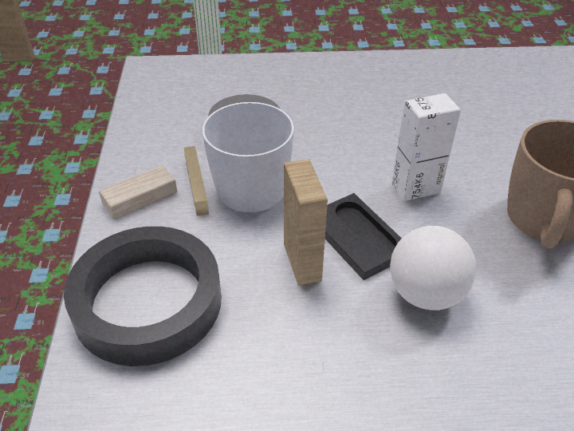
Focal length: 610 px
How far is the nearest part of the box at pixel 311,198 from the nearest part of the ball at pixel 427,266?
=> 4.6 cm.
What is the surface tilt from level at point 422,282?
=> 64°.
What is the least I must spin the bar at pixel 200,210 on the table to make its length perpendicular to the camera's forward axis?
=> 76°.
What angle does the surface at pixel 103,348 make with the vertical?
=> 0°.
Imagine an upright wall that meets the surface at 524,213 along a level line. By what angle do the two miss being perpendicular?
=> 81°.
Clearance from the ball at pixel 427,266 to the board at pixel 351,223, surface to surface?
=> 1.1 cm.
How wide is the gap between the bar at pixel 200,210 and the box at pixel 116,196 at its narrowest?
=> 1.2 cm.
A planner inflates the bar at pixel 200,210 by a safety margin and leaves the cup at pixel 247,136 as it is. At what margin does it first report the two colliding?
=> 0.8 cm.
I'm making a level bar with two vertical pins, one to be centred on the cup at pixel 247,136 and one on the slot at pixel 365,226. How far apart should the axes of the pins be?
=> 10.5 cm.
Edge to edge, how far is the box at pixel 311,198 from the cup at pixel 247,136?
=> 3.5 cm.
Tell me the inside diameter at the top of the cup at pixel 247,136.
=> 6.7 cm.
